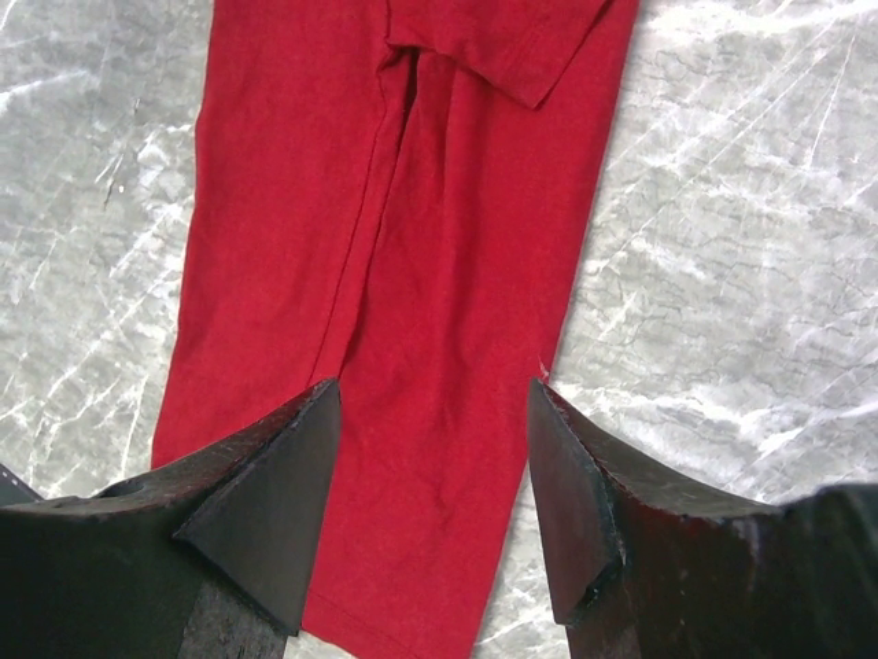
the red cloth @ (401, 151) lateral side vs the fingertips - Left.
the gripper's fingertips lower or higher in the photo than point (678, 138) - Lower.
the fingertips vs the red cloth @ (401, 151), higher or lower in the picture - Lower.
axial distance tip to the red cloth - 17.0 centimetres.
